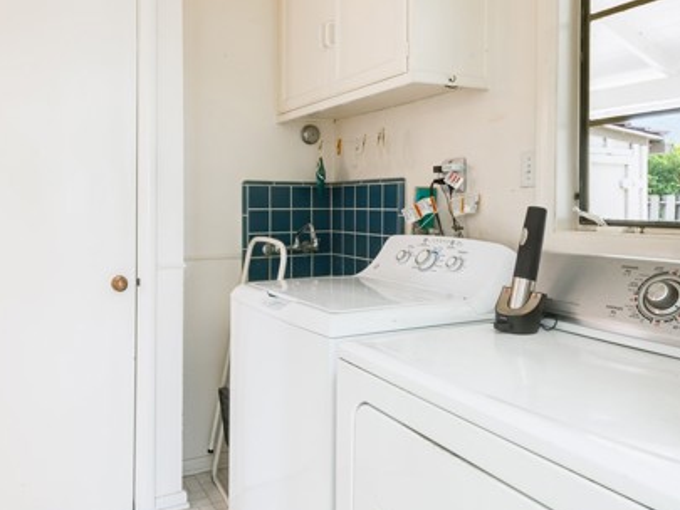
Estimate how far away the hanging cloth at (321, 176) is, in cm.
285.7
